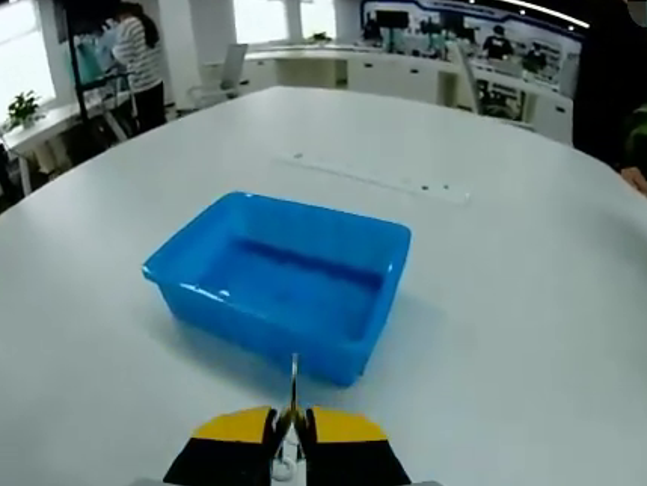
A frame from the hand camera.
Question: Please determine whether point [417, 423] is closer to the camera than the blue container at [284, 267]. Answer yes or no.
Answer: Yes

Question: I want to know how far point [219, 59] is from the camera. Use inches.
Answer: 137.3 in

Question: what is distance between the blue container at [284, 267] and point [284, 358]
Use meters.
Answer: 0.096 m

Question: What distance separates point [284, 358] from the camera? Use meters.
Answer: 0.192 m

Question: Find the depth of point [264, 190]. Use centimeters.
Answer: 39.3 cm

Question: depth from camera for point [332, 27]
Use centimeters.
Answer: 532.8 cm

